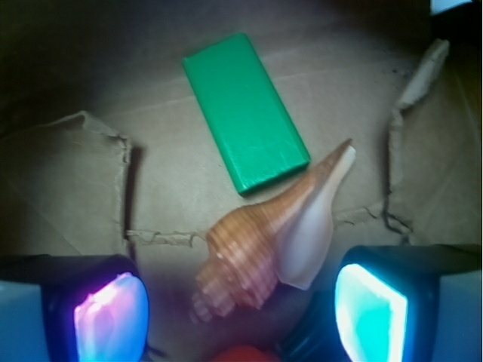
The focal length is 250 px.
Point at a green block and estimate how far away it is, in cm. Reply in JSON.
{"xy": [262, 148], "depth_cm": 9.2}
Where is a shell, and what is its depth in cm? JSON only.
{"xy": [274, 240], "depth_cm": 7.5}
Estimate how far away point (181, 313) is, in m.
0.099
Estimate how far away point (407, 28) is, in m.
0.101
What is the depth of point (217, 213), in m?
0.104
